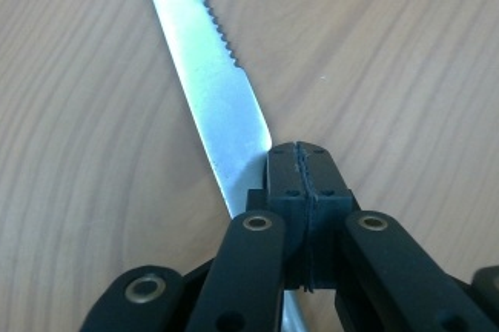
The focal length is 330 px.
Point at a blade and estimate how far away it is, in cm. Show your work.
Position in the image: (229, 120)
Edge pixels: (190, 109), (250, 87)
Span in the image = sqrt((250 - 190)**2 + (109 - 87)**2) = 64 px
Real span ~ 2.1 cm
Depth = focal length * real span / span in the image = 330 * 2.1 / 64 = 10.8 cm
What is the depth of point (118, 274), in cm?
10.8
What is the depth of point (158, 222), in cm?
11.0
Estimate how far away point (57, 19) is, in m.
0.108
